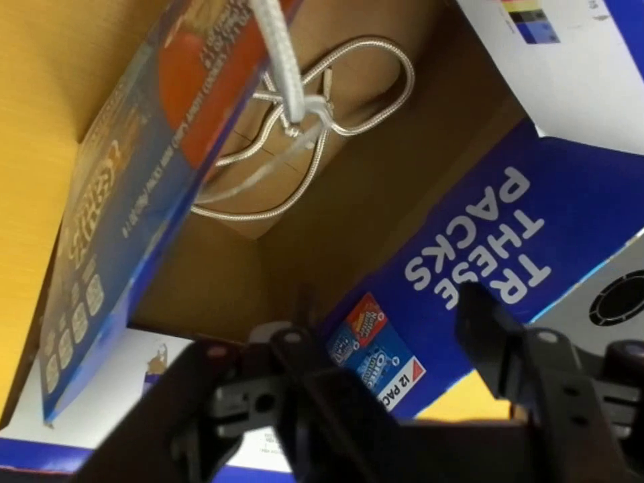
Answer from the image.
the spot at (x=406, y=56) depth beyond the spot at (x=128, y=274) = 183 mm
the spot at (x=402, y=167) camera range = 326 mm
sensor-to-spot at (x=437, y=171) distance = 299 mm
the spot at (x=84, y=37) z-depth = 315 mm
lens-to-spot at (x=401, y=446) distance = 79 mm
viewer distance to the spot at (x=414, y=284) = 276 mm
